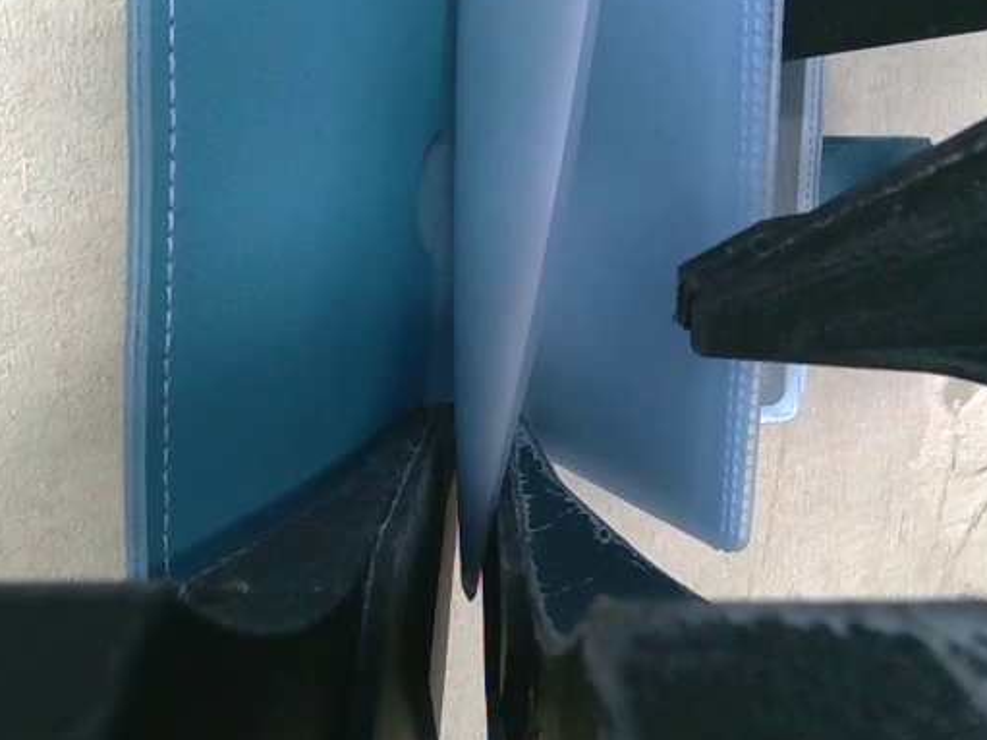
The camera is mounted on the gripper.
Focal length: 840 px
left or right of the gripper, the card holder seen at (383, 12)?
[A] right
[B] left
[B]
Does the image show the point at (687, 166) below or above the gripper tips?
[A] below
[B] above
[B]
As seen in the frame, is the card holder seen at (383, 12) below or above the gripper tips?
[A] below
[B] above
[B]
